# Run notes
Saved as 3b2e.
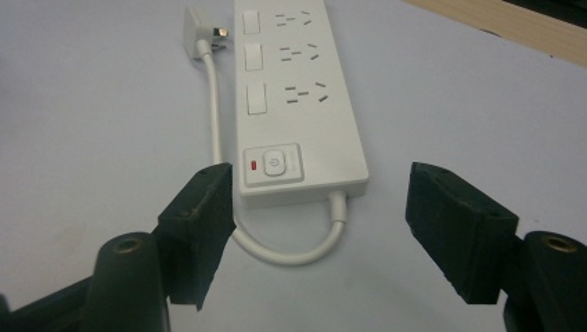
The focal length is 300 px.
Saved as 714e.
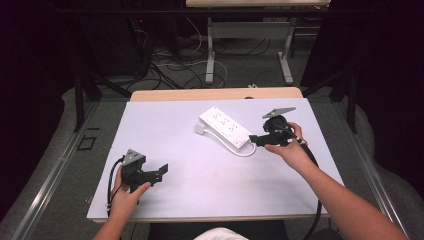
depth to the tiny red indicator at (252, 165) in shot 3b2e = 0.196 meters.
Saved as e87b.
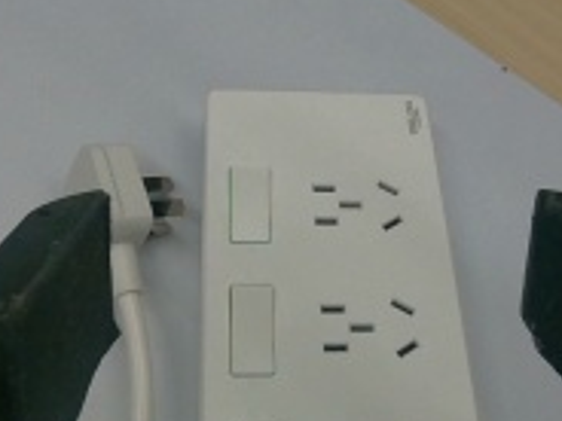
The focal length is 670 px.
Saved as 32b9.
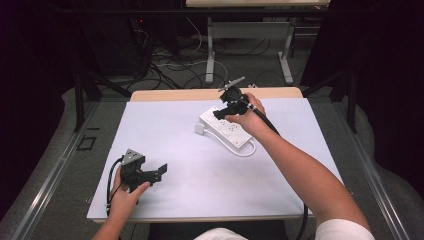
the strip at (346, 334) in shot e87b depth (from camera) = 0.214 meters.
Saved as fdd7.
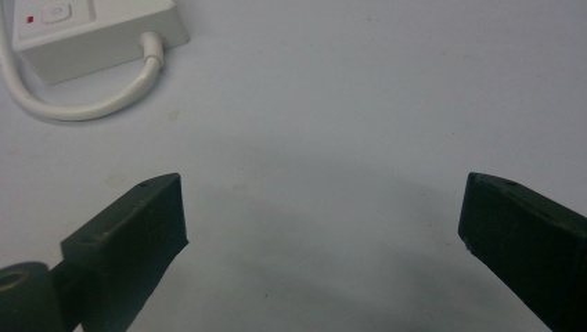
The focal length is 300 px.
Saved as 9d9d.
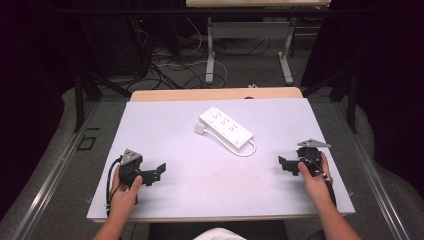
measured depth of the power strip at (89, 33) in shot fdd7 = 0.161 meters.
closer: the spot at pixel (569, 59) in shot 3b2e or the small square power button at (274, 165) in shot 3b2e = The small square power button at (274, 165) in shot 3b2e.
